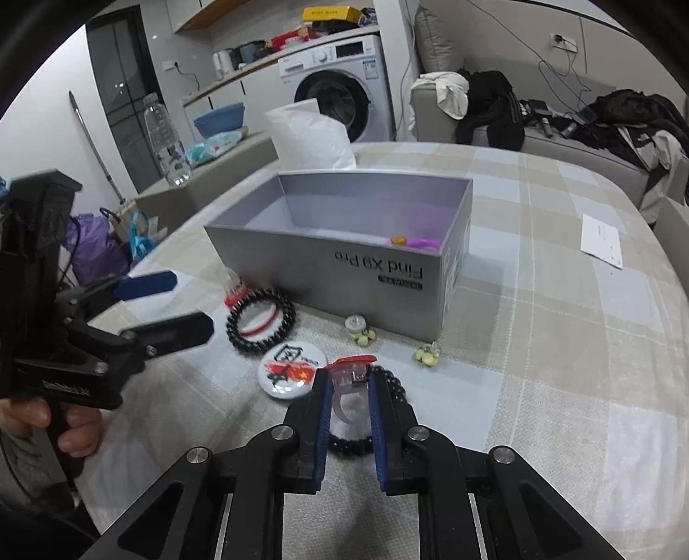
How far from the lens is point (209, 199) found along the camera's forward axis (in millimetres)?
498

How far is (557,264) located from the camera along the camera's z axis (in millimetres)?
182

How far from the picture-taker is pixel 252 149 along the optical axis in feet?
1.864

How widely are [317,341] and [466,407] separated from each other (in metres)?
0.098

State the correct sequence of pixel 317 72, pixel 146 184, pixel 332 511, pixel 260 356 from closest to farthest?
pixel 332 511
pixel 260 356
pixel 317 72
pixel 146 184

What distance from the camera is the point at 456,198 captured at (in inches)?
7.34

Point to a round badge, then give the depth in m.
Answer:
(291, 364), 0.156 m

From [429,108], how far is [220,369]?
1185 mm

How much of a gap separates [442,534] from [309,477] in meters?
0.036

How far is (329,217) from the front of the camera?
25.8cm

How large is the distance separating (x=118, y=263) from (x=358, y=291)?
1.345m

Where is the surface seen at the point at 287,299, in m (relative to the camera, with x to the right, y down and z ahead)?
(-0.041, 0.014, 0.198)

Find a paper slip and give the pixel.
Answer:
(601, 240)

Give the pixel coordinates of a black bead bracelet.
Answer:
(390,385)

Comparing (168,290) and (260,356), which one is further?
(168,290)

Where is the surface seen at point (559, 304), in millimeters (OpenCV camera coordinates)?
(150, 13, 153)

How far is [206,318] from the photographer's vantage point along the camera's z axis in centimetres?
13.4

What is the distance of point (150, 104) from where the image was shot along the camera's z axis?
0.385 m

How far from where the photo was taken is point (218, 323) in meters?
0.206

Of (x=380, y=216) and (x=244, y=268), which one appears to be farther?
(x=380, y=216)
